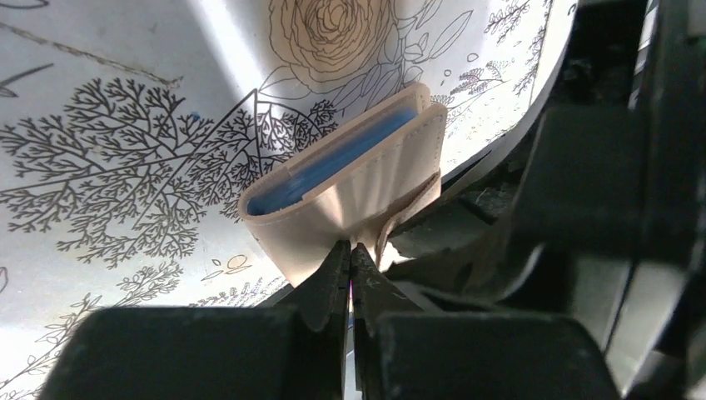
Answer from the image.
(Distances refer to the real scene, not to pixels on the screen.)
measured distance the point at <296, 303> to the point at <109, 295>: 6.5 centimetres
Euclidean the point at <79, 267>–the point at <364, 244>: 9.6 centimetres
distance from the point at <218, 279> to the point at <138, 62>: 8.4 centimetres
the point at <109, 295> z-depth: 10.6 centimetres
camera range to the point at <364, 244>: 15.1 centimetres
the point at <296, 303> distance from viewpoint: 8.2 centimetres
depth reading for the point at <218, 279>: 13.3 centimetres
